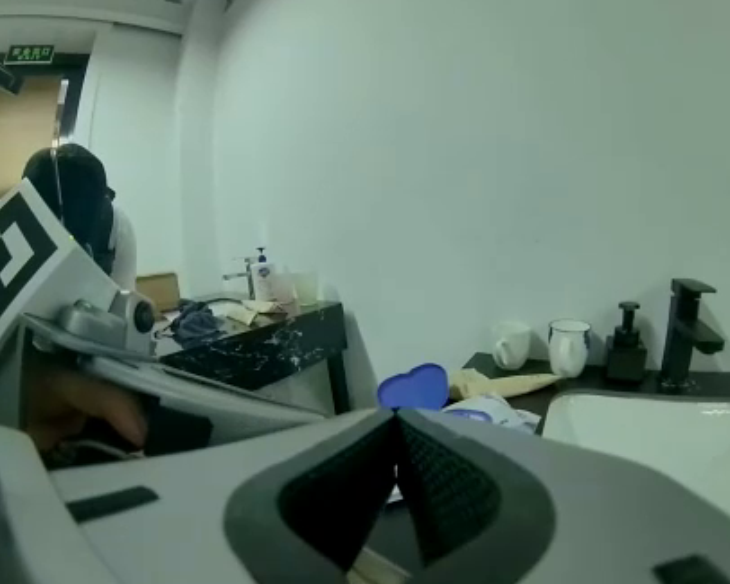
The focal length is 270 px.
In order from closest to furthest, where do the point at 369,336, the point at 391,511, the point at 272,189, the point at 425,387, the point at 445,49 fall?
the point at 391,511
the point at 425,387
the point at 445,49
the point at 369,336
the point at 272,189

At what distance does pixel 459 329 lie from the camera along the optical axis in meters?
0.604

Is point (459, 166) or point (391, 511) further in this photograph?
point (459, 166)

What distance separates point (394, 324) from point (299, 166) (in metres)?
0.637

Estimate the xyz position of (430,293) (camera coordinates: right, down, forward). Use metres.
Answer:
(0.158, 0.005, 0.640)

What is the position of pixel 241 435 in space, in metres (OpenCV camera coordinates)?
(-0.050, 0.057, 0.098)

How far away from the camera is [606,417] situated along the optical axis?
29.3cm

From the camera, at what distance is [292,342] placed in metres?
0.697

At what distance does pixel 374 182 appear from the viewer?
2.292 ft

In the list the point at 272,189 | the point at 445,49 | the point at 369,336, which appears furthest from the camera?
the point at 272,189

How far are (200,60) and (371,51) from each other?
56.77 inches

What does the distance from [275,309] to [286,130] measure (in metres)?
0.682

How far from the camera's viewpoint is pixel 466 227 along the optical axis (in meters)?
0.557

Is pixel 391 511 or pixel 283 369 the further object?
pixel 283 369

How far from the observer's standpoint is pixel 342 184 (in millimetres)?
774

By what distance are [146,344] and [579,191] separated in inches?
24.35

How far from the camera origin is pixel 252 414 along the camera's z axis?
103 mm

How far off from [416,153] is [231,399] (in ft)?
2.148

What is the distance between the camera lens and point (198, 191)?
139.1cm

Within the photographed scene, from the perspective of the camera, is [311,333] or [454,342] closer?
[454,342]

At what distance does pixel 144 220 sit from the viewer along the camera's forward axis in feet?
4.598

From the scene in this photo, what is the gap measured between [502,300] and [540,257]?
0.120 meters

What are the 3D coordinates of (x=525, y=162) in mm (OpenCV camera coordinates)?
(316, -258, 449)
